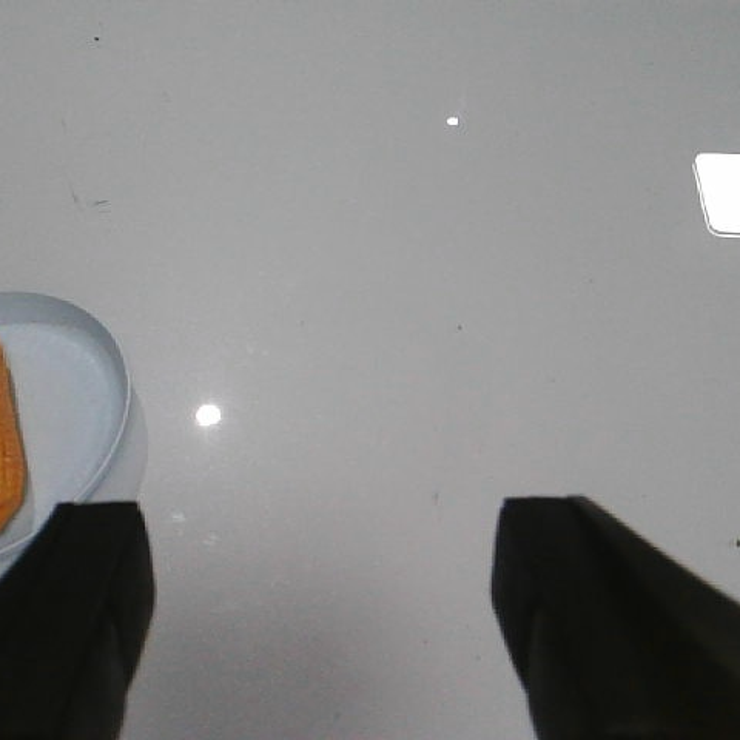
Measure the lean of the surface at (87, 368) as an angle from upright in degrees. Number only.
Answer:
89
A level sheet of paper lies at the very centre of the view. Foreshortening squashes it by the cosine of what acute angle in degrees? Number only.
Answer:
34
